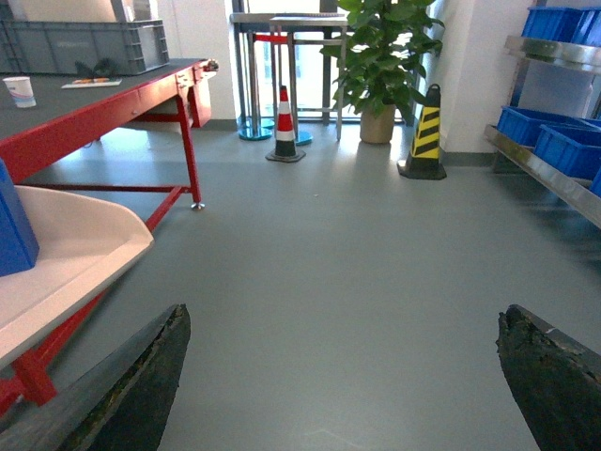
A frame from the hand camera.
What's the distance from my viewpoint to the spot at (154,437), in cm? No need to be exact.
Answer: 8 cm.
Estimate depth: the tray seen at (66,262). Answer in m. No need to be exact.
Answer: 0.29 m.
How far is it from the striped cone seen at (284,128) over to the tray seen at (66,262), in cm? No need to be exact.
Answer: 279 cm.
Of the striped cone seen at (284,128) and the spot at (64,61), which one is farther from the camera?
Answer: The striped cone seen at (284,128).
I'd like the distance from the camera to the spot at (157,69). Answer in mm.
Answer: 1910 mm.
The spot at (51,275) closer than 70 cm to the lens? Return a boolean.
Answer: True
